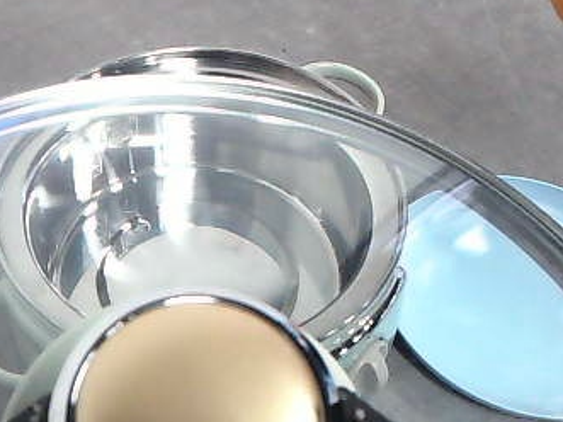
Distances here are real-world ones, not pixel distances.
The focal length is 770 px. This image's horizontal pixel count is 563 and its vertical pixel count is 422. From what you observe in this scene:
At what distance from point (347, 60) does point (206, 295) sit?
64.1 centimetres

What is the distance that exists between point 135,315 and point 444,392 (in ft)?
1.442

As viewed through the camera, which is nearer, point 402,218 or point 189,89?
point 189,89

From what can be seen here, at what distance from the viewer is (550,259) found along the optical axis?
185 millimetres

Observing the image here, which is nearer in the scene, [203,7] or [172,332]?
[172,332]

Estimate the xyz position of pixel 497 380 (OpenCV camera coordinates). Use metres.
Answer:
(0.142, 0.113, 0.527)

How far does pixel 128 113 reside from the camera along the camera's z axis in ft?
0.659

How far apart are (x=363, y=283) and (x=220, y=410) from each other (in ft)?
1.028

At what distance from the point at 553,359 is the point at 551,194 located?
0.141 m

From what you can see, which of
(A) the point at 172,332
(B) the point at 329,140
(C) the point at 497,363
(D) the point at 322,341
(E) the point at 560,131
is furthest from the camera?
(E) the point at 560,131

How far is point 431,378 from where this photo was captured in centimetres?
52.7

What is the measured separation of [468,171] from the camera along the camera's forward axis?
19.1 cm

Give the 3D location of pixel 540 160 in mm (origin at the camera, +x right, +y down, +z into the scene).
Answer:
(212, -40, 673)

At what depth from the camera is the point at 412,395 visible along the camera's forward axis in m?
0.518

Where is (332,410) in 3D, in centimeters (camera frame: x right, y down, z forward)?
(0.8, 3.0, 11.7)

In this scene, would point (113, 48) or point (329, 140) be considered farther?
point (113, 48)

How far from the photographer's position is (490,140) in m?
0.685

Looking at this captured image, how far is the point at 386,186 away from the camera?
44.4cm

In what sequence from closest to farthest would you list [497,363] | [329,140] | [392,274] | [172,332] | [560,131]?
[172,332]
[329,140]
[392,274]
[497,363]
[560,131]

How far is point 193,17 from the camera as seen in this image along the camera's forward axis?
2.494 ft

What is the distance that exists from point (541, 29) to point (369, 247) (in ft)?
1.492

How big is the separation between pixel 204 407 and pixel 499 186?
0.349 ft

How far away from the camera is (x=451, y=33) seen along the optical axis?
774mm
